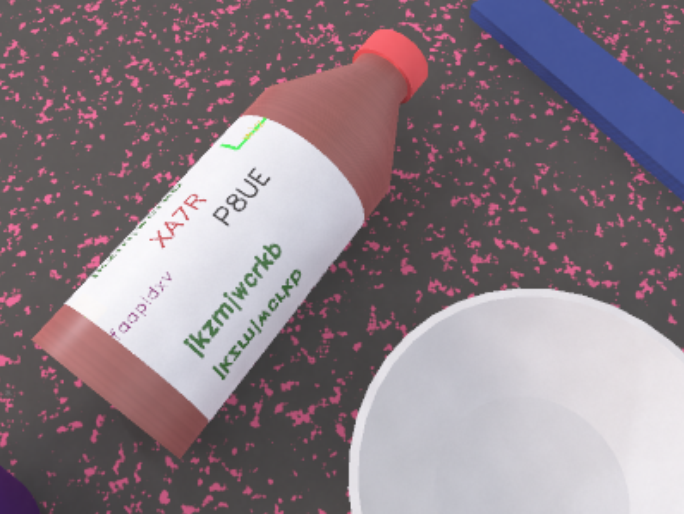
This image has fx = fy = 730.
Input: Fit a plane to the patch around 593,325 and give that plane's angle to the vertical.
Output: 24 deg
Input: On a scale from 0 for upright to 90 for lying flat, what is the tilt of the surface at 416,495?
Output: 54 deg
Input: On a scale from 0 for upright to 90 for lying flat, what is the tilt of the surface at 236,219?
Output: 78 deg
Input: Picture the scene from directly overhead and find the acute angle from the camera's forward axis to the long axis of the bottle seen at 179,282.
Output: 40 deg
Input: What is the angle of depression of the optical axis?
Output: 65 deg
